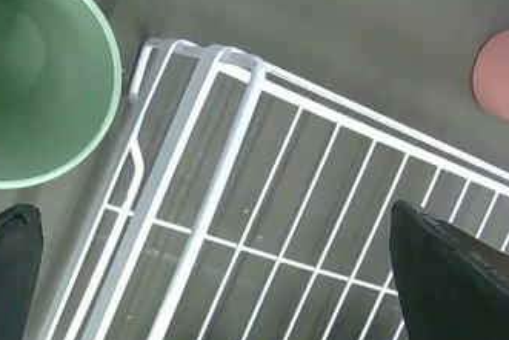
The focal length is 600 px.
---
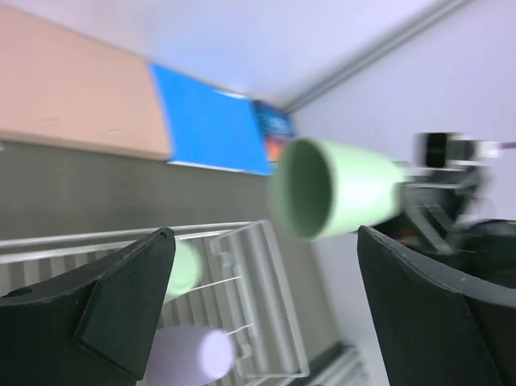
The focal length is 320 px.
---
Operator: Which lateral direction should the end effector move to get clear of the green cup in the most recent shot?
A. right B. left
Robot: B
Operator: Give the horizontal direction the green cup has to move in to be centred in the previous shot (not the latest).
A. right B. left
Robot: A
